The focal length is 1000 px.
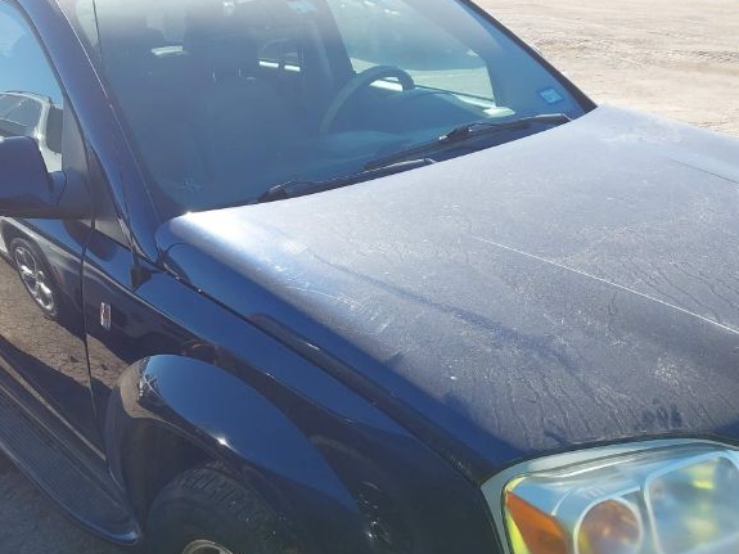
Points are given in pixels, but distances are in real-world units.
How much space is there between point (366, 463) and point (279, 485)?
22 centimetres

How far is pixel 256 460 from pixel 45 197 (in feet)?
3.13

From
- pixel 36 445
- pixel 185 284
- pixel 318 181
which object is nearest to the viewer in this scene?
pixel 185 284

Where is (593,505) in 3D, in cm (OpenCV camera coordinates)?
(37, 38, 166)

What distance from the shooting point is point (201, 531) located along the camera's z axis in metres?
2.14

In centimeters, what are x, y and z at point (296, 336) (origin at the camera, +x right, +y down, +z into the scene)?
(-15, 12, 199)

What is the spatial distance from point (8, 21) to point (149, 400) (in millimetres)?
1406

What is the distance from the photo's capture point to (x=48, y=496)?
2.93 m

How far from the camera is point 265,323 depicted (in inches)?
81.1

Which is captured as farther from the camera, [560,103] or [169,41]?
[560,103]

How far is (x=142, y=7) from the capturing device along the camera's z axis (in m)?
2.92

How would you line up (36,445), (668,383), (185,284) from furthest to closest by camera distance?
(36,445) > (185,284) > (668,383)

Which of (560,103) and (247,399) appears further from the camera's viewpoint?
(560,103)

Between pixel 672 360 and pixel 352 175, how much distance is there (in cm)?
116

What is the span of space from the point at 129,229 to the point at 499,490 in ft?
3.94

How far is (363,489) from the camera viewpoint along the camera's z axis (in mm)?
1826

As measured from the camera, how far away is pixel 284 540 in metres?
1.94

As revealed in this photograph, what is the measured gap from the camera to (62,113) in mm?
2676

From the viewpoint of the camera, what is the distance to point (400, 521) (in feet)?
5.83

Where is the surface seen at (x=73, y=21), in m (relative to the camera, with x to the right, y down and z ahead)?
(-0.82, -0.71, 2.75)

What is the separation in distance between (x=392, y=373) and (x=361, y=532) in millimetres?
298

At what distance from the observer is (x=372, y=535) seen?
5.94ft
